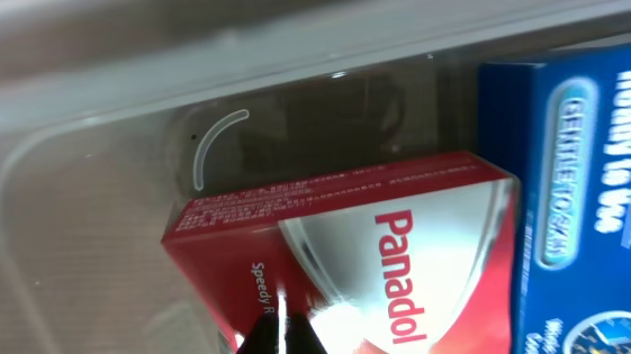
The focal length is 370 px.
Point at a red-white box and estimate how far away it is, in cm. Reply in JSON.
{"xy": [377, 242], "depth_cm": 8.7}
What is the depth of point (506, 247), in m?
0.09
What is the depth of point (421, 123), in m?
0.11
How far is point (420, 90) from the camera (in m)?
0.11
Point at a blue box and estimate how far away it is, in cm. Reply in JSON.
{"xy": [555, 97], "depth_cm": 7.4}
